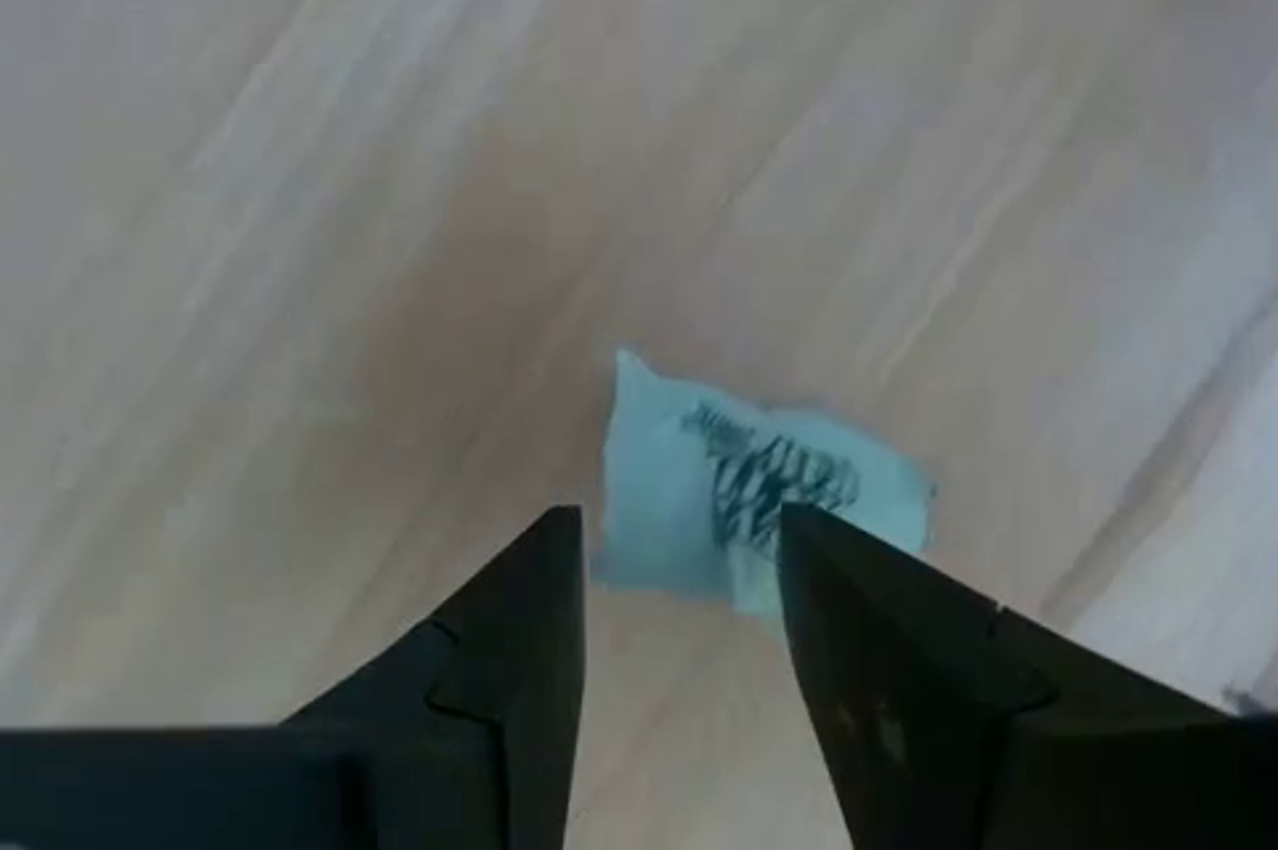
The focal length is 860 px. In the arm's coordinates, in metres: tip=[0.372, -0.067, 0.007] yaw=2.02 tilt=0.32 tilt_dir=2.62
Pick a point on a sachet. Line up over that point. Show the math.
Sachet: pixel (763, 484)
Going straight down, the gripper lands at: (676, 531)
Gap right in the picture: about 0.012 m
Gap up in the picture: about 0.005 m
Picture right, in the arm's axes = (cos(yaw), sin(yaw)) = (cos(2.02), sin(2.02)) = (-0.434, 0.901)
Picture up, in the arm's axes = (-sin(yaw), cos(yaw)) = (-0.901, -0.434)
Move = gap right * picture right + gap up * picture up = 0.012 * (-0.434, 0.901) + 0.005 * (-0.901, -0.434) = (-0.010, 0.009) m
Goal = tip + move = (0.372, -0.067) + (-0.010, 0.009) = (0.362, -0.058) m
Length of the move = sqrt((-0.010)^2 + 0.009^2) = 0.013 m
Lined up before the move (within 0.02 m)? 0.013 < 0.02, so yes
